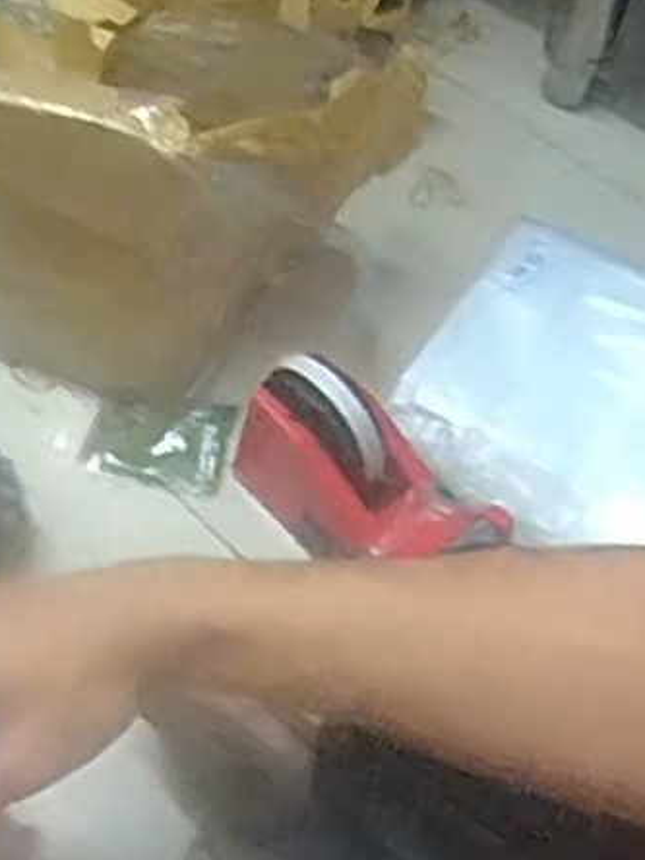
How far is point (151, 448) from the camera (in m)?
0.734
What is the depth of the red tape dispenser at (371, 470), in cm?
66.4
